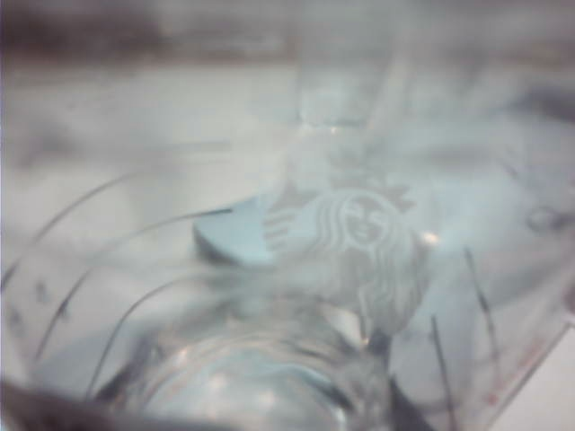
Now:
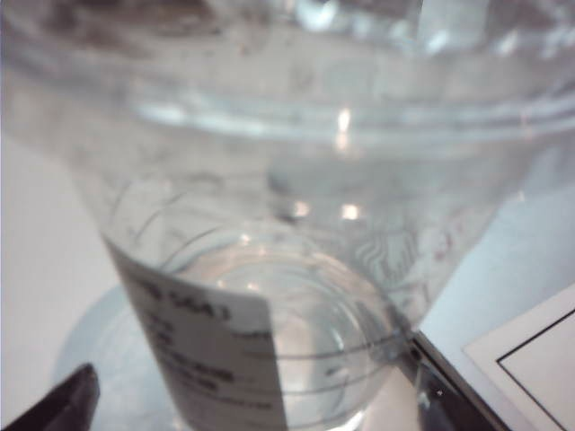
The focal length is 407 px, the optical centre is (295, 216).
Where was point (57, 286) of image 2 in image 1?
out of view
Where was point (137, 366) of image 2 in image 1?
out of view
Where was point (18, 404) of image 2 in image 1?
out of view
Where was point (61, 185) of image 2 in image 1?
out of view
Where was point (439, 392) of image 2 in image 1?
on the gripper
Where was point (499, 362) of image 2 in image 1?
out of view
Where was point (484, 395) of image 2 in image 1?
out of view
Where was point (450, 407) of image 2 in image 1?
on the gripper
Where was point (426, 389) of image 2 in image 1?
on the gripper
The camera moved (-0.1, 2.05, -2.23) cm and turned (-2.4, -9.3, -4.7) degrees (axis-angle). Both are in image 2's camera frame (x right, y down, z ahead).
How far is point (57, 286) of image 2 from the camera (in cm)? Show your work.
Same point in image 1: out of view, so can't triangulate
Depth by eye ≈ 17.6 cm
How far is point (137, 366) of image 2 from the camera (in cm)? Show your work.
Same point in image 1: out of view, so can't triangulate
Depth by eye ≈ 15.1 cm
